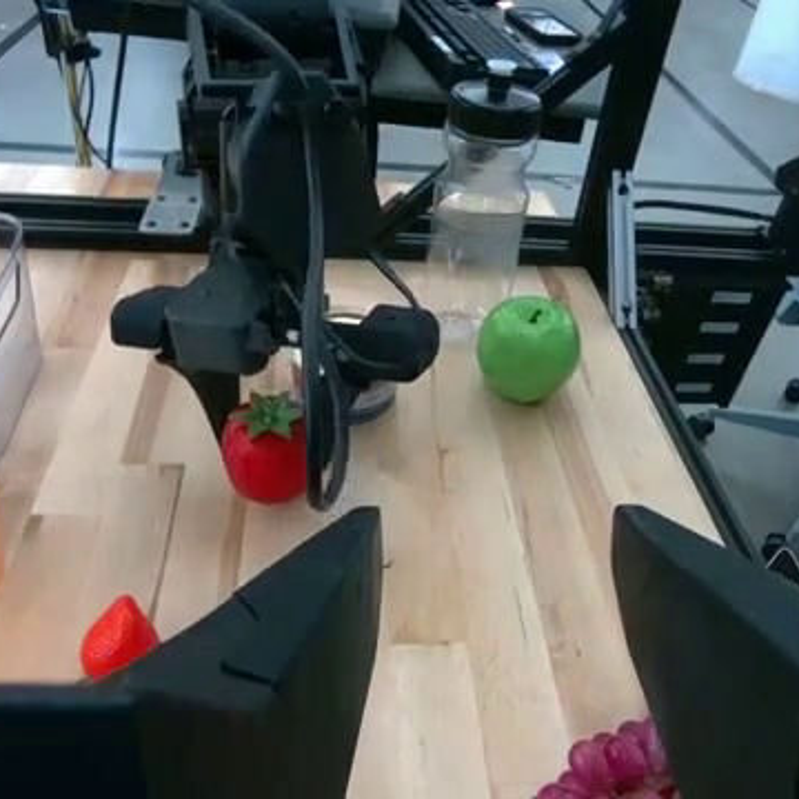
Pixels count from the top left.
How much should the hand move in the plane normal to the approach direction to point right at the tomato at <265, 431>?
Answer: Left: 0.116 m, down: 0.110 m.
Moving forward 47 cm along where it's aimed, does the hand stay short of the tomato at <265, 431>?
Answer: No.
